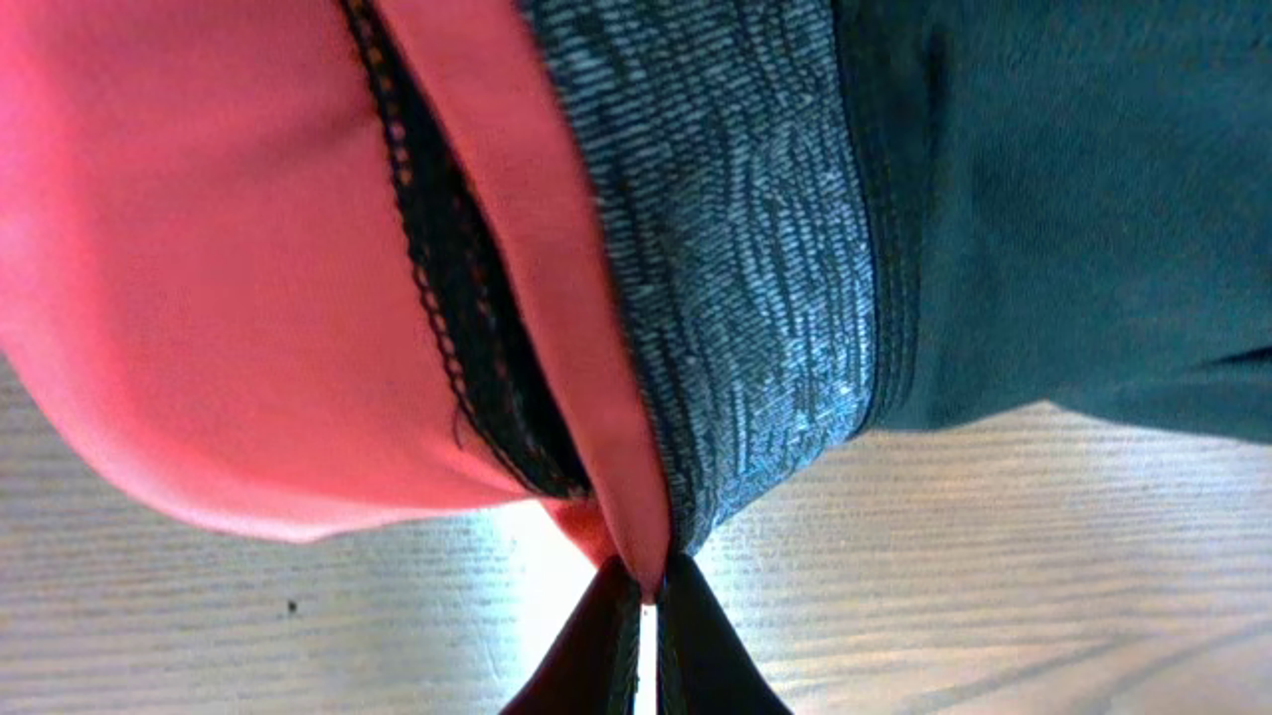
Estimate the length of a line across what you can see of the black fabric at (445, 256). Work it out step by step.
True size ≈ 1.2 cm
Edge pixels: (415, 268), (491, 238)
Size in the image = √((491 - 415)² + (268 - 238)²) = 82 px
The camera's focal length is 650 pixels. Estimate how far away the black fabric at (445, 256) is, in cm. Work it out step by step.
Distance from the camera = focal length · true size / size in the image = 650 · 1.2 / 82 = 9.5 cm
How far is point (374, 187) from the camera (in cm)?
9.1
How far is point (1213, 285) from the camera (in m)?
0.134
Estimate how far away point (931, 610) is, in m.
0.192
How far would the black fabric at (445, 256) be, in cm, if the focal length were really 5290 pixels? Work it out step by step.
Distance from the camera = focal length · true size / size in the image = 5290 · 1.2 / 82 = 77.4 cm
